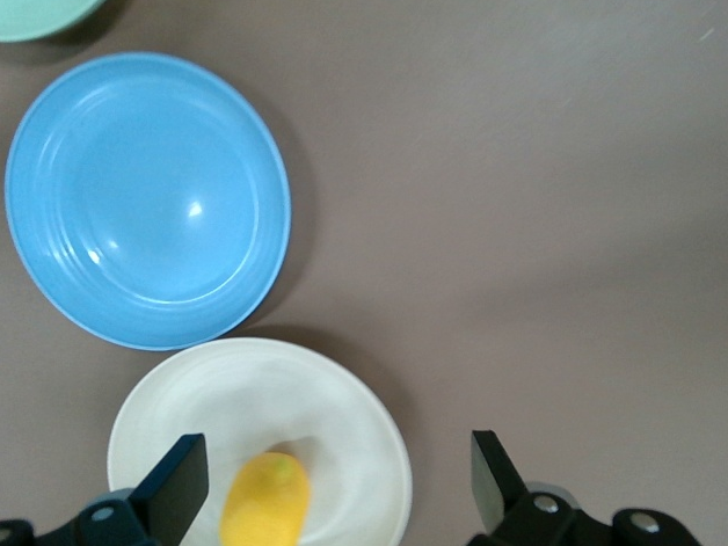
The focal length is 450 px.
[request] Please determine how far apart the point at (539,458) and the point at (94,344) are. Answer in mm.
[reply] 356 mm.
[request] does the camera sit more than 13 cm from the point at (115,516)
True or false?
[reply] False.
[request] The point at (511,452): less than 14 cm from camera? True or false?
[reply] False.
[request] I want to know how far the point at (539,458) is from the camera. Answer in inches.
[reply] 13.4 in.
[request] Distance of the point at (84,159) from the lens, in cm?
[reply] 31.1 cm.
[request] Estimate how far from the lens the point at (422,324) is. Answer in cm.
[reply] 32.9 cm.
